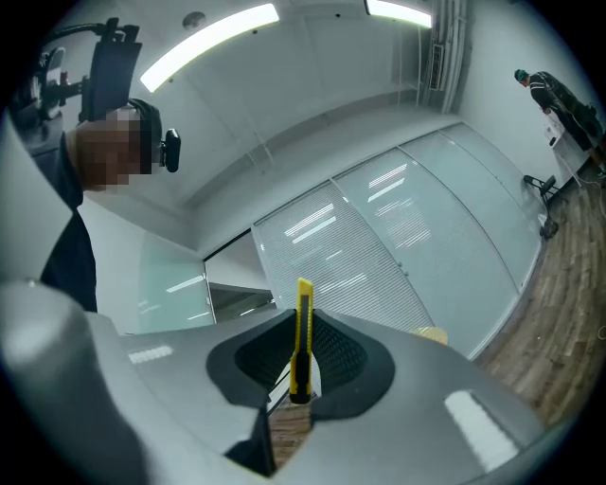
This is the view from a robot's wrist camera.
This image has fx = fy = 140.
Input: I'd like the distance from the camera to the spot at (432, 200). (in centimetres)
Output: Around 124 cm.
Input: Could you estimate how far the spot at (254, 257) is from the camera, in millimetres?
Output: I'd say 2179 mm.
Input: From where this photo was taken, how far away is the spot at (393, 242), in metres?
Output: It's about 1.23 m away.
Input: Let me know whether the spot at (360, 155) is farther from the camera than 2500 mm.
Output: No.
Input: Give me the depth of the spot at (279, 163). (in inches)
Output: Its depth is about 83 in.
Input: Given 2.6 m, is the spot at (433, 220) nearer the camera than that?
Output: Yes.
